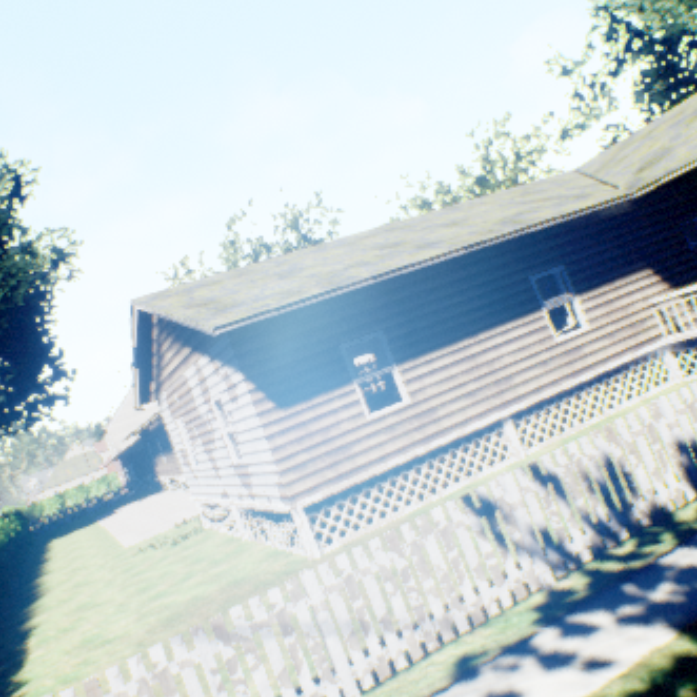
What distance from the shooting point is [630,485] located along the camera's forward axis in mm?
8221

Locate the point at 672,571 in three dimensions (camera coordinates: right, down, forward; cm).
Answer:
(303, 212, 671)

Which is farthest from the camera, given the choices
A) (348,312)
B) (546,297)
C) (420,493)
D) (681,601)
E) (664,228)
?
(546,297)

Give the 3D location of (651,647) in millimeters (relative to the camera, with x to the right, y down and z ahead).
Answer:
(2335, 2340, 5512)

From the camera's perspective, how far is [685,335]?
52.8 ft

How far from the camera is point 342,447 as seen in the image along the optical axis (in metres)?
13.1

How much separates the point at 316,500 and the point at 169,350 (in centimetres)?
709

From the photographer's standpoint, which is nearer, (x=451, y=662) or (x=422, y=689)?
(x=422, y=689)

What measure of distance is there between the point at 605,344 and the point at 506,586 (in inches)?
398

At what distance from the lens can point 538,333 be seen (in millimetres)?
15435

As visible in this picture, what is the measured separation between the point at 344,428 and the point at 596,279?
743 centimetres

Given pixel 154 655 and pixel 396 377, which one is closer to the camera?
pixel 154 655

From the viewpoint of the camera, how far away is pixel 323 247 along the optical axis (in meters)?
18.7

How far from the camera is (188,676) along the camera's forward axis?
587cm

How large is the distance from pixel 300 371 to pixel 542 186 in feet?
38.8

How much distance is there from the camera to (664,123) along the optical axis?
19422mm

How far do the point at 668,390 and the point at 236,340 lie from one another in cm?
1018

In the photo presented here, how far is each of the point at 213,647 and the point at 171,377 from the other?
1311 centimetres

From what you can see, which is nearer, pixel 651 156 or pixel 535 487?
pixel 535 487

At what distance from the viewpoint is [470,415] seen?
1434 centimetres

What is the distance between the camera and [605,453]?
26.8 feet

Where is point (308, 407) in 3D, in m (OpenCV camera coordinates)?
(-0.82, 1.15, 12.93)

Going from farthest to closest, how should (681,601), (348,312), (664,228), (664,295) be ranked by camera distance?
1. (664,228)
2. (664,295)
3. (348,312)
4. (681,601)
